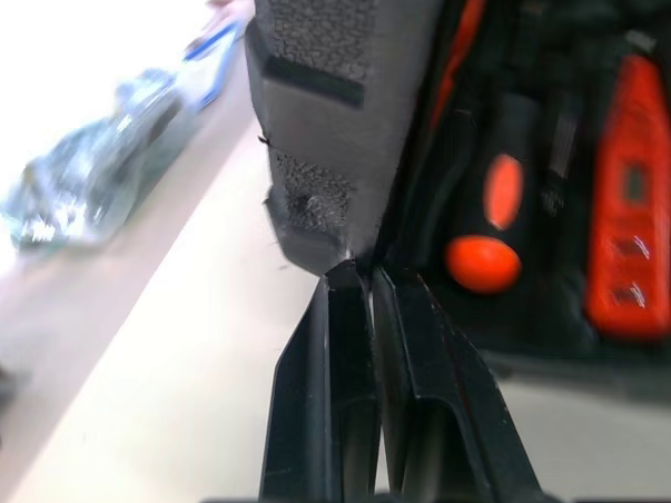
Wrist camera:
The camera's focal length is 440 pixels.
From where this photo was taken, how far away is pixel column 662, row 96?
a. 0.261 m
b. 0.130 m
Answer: b. 0.130 m
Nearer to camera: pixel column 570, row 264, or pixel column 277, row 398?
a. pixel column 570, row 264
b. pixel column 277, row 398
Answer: b. pixel column 277, row 398
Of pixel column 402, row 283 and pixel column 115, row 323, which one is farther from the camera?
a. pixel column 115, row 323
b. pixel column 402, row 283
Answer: a. pixel column 115, row 323
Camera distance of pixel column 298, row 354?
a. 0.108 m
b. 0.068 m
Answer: b. 0.068 m
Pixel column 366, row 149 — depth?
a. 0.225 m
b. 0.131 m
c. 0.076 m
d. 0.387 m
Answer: c. 0.076 m
